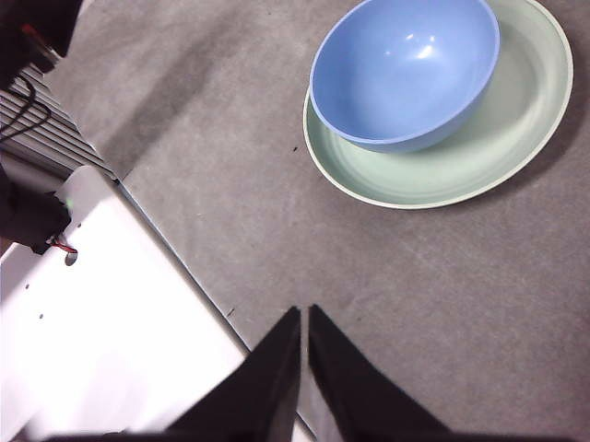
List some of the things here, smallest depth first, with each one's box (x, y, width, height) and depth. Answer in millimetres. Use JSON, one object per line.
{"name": "light green plate", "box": [303, 0, 270, 209], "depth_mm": 303}
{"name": "blue bowl", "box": [310, 0, 191, 152], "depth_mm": 345}

